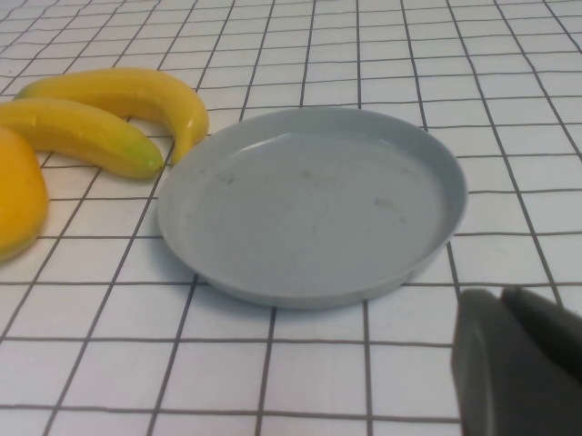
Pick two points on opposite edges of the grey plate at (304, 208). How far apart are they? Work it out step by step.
Physical size ≈ 18.3 cm
Edge pixels: (158, 208), (464, 208)
Size in the image = 464 - 158 = 306 px
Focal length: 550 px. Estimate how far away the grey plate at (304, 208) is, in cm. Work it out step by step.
Distance = focal length × physical size / size in the image = 550 × 18.3 / 306 = 32.9 cm
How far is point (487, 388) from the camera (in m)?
0.07
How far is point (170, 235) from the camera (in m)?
0.33
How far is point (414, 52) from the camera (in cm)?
51.1
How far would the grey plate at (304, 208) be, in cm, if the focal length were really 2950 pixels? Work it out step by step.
Distance = focal length × physical size / size in the image = 2950 × 18.3 / 306 = 176.4 cm
